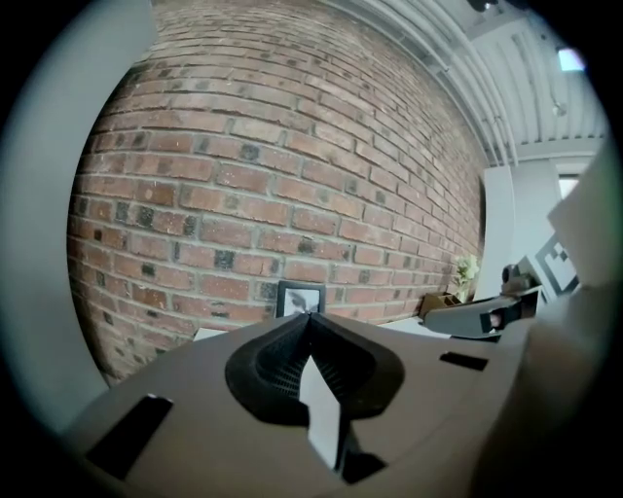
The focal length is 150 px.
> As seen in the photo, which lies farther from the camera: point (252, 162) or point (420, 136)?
point (420, 136)
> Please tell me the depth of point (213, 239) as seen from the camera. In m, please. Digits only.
0.264
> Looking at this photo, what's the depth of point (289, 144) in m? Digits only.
0.290
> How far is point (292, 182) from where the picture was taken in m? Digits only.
0.303
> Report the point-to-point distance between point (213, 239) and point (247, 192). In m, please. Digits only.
0.119
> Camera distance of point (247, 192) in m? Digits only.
0.276
